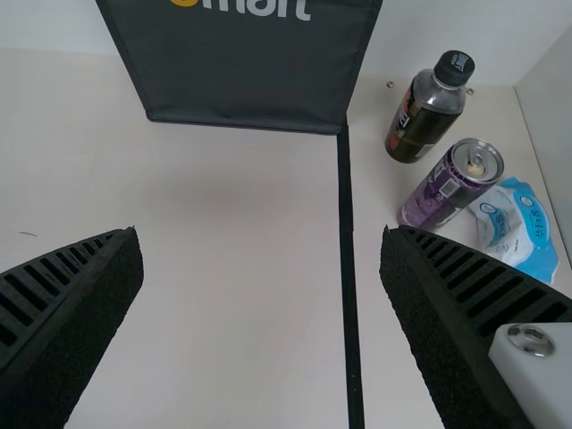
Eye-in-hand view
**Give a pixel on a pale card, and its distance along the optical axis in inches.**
This photo doesn't show any pale card.

**Please report the distance between the lens and the blue-white pack. Answer in inches. Answer in a sentence.**
The photo places the blue-white pack at a depth of 16.6 in.

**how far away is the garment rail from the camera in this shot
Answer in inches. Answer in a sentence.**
There isn't a garment rail in this view.

**Find the dark bottle. Give the pixel, then the depth in inches.**
[427, 112], 16.9 in

**Tell which is farther away: the point at [407, 174] or the point at [450, 288]. Answer in a sentence.**
Of the point at [407, 174] and the point at [450, 288], the one with the larger depth is the point at [407, 174].

**distance from the point at [506, 299] to the purple can at [448, 186] in inches? Answer in a sentence.**
The distance of the point at [506, 299] from the purple can at [448, 186] is about 12.6 in.

